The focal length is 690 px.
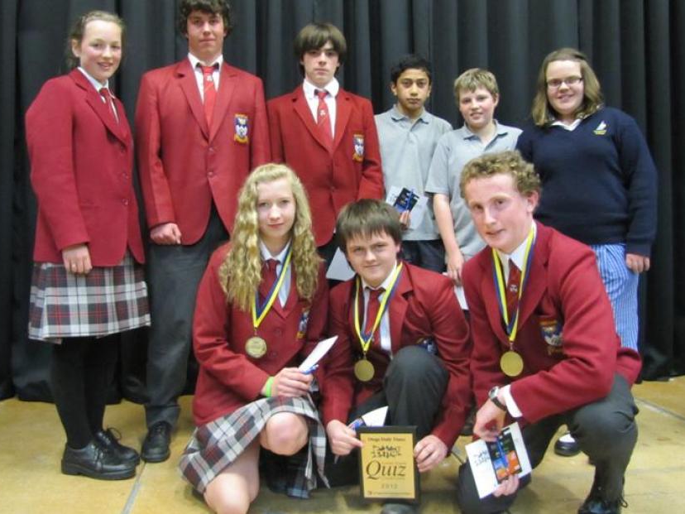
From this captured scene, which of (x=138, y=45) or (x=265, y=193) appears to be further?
(x=138, y=45)

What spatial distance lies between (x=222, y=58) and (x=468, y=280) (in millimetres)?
1351

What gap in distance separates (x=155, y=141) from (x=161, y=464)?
1043mm

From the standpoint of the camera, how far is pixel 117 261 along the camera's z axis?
6.72 feet

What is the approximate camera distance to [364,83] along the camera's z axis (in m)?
2.95

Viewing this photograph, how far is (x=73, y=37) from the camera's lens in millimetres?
2085

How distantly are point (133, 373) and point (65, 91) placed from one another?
1327mm

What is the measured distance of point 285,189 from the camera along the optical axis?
1.98 m

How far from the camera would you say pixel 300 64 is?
2525 mm

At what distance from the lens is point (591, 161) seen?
229 cm

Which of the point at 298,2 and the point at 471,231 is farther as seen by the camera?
the point at 298,2

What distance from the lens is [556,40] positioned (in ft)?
10.3

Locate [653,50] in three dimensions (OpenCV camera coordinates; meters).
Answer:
(1.44, -0.96, 3.22)

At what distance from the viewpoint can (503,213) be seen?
5.62 feet

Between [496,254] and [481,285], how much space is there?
0.30ft

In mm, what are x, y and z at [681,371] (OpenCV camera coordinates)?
(1621, 546, 3333)

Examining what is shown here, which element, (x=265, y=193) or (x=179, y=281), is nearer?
(x=265, y=193)

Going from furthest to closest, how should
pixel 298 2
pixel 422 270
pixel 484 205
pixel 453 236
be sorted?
1. pixel 298 2
2. pixel 453 236
3. pixel 422 270
4. pixel 484 205

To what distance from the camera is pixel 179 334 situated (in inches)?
92.1

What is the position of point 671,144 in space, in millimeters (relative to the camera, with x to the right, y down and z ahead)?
(1551, -531, 3284)

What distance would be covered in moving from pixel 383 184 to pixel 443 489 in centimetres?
109

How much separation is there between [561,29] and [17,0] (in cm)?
233

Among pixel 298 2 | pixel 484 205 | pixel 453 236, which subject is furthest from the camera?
pixel 298 2
